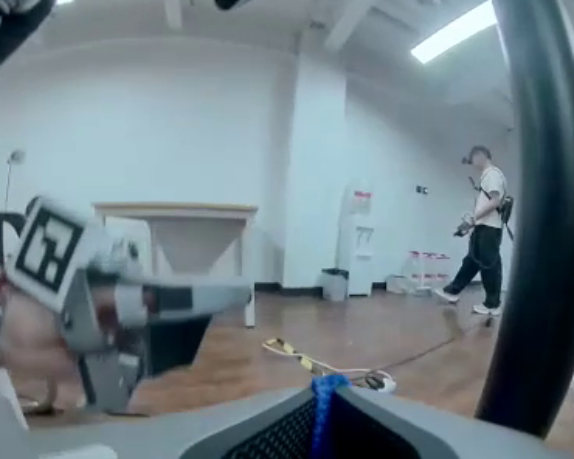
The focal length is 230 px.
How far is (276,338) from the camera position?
1254mm

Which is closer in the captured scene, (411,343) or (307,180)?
(411,343)

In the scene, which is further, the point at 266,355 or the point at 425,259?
the point at 425,259

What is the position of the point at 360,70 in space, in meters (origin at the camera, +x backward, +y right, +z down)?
(-2.593, 0.824, -1.998)

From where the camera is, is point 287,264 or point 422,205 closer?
point 287,264

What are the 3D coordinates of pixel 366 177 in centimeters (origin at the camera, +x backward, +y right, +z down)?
(-268.8, 93.1, -64.1)

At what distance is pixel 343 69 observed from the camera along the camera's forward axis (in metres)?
2.430

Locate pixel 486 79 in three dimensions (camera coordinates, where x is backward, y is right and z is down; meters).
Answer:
(-2.089, 2.330, -2.009)

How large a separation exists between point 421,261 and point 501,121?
10.422 ft

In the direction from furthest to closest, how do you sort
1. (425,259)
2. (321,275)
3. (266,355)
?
1. (425,259)
2. (321,275)
3. (266,355)

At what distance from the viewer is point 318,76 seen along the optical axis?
2.380 meters

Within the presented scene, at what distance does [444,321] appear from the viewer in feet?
4.993

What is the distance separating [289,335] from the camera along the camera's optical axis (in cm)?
131.6

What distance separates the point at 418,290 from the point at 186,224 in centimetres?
271.0

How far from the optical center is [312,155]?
2.399 metres

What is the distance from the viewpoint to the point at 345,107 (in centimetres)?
263.5

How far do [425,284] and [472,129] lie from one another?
2.772 m

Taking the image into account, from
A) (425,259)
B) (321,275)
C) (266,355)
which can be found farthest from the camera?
(425,259)

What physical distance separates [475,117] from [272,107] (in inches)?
132.26

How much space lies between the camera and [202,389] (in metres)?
0.762

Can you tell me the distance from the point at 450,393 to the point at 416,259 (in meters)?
2.229

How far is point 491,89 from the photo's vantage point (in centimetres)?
210.4

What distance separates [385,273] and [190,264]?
2.278 m
